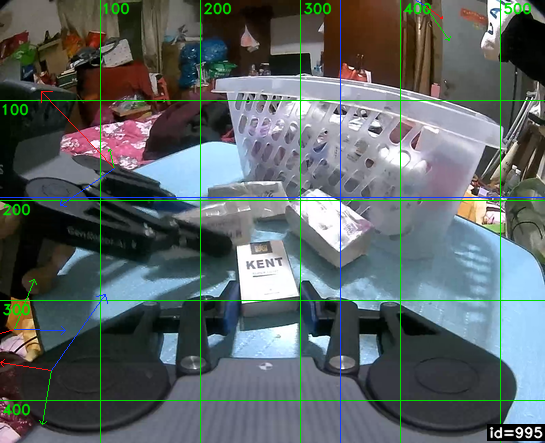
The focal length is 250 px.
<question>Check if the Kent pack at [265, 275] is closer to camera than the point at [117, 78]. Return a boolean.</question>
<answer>True</answer>
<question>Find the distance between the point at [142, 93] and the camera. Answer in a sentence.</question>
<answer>From the look of it, the point at [142, 93] is 255.7 cm from the camera.</answer>
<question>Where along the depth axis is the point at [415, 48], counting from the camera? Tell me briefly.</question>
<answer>The point at [415, 48] sits 162.3 cm from the camera.</answer>
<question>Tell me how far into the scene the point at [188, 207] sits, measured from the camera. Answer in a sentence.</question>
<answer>From the look of it, the point at [188, 207] is 20.2 cm from the camera.</answer>
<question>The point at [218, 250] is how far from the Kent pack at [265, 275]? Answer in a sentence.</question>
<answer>The segment joining the Kent pack at [265, 275] and the point at [218, 250] has a length of 5.2 cm.</answer>
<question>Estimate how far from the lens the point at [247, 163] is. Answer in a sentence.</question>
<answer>The distance between the camera and the point at [247, 163] comes out to 29.2 cm.</answer>
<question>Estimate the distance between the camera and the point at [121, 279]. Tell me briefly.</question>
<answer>The point at [121, 279] is at a depth of 18.1 cm.</answer>
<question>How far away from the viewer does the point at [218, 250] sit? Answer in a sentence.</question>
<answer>From the lens, the point at [218, 250] is about 18.2 cm away.</answer>
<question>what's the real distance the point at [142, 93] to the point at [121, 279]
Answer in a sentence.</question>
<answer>The Euclidean distance from the point at [142, 93] to the point at [121, 279] measures 327.0 cm.</answer>
